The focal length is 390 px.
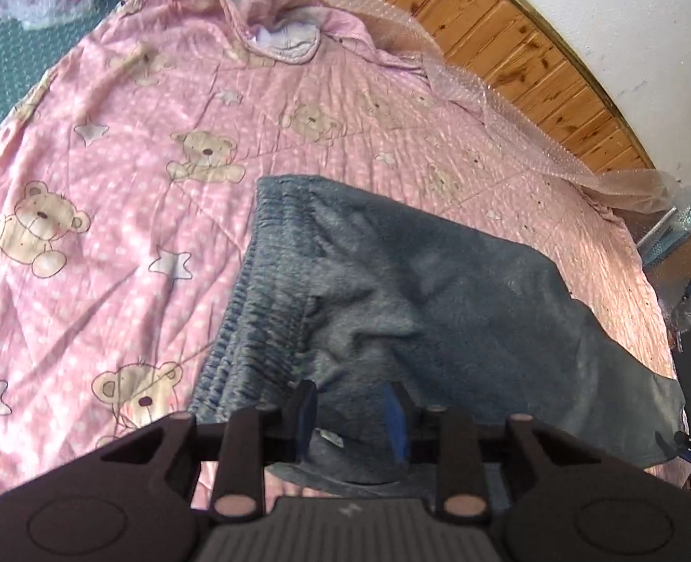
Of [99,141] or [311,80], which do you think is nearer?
[99,141]

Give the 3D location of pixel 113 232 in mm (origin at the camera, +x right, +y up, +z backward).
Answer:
(-138, 31, -199)

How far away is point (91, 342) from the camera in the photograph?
0.545 feet

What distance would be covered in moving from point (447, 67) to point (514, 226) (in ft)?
0.928

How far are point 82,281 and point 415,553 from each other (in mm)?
204

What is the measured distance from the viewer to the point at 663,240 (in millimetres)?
1007

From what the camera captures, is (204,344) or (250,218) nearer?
(204,344)

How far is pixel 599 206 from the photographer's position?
0.898 m

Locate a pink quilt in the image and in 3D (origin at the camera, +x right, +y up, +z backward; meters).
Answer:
(116, 183), at (-0.148, 0.065, -0.213)

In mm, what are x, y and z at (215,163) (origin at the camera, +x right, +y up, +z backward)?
(-96, 88, -267)

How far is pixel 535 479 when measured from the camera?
2.48 inches

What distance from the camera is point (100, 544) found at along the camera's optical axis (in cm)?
4.1

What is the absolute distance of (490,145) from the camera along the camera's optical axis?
1.955ft

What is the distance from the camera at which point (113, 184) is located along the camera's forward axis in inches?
8.33

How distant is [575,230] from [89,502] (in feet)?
2.695

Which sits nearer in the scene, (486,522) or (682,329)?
(486,522)

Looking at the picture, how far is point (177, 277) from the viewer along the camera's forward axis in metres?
0.211

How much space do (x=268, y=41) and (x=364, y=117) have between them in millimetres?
143
